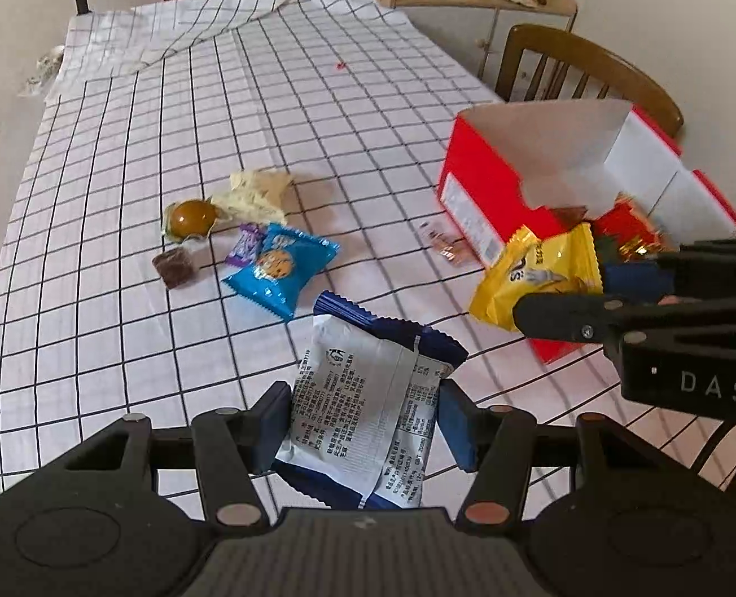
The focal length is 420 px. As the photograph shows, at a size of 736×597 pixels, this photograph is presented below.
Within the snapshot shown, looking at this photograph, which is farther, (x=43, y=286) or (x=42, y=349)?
(x=43, y=286)

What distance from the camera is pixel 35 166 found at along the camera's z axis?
43.1 cm

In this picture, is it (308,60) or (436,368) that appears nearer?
(436,368)

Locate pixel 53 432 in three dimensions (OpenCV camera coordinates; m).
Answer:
(-0.259, 0.112, 0.264)

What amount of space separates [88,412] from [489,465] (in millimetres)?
327

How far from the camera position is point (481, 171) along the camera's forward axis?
342 mm

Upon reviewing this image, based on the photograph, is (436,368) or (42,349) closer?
(436,368)

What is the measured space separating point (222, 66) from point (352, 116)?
0.263 m

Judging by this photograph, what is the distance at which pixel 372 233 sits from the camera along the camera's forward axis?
1.322ft

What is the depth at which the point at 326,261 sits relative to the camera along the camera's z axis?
361mm

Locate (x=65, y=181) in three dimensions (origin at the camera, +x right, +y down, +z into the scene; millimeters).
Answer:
(-380, -144, 416)

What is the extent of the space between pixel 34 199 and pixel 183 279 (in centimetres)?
28.6

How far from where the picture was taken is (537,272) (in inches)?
6.26

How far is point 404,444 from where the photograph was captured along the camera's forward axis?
14.0 centimetres

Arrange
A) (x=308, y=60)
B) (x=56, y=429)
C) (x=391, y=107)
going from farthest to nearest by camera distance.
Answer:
1. (x=308, y=60)
2. (x=391, y=107)
3. (x=56, y=429)

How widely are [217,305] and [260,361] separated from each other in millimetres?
66

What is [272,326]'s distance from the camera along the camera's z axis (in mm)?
339

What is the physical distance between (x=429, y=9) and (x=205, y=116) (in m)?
0.605

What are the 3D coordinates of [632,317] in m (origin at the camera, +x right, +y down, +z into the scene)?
(0.081, 0.006, 0.112)

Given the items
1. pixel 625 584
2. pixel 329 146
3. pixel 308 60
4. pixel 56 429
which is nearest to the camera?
pixel 625 584

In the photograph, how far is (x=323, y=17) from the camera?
710 mm

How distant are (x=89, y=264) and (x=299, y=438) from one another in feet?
1.130

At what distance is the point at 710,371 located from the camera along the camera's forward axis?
0.079 meters
